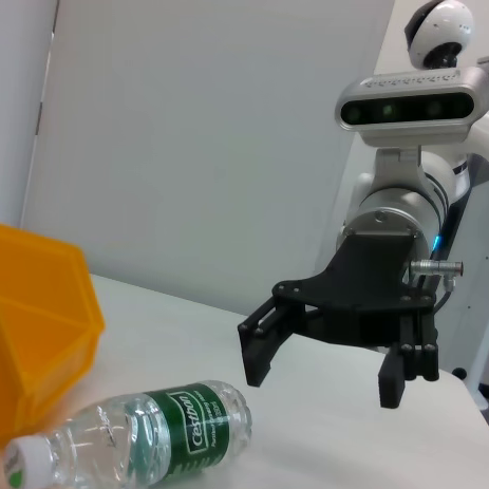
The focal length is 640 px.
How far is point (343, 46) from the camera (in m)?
0.77
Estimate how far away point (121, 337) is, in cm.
68.3
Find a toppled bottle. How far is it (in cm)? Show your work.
Location: (132, 439)
Edge pixels: (115, 396), (138, 486)
Size in pixels = √((138 - 115)² + (486 - 396)²) = 93 px
Physical size ≈ 5.9 cm
Depth = focal length · physical size / size in pixels = 640 · 5.9 / 93 = 40.6 cm
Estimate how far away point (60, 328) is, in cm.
53.5
